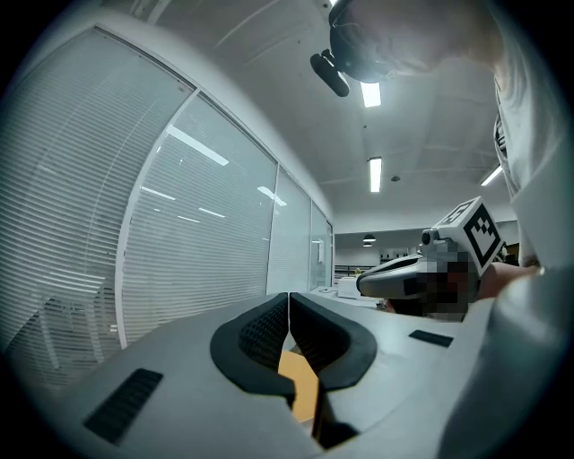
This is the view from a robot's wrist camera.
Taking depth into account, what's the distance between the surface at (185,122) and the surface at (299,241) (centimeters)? approx. 180.1 centimeters
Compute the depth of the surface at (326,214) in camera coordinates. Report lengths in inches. approx. 132.6 inches
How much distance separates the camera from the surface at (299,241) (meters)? approx. 1.938 meters
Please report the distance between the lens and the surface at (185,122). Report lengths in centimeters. approx. 64.0 centimeters
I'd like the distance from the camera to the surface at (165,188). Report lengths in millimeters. approx. 587 millimeters
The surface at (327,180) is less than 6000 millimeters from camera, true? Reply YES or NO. YES
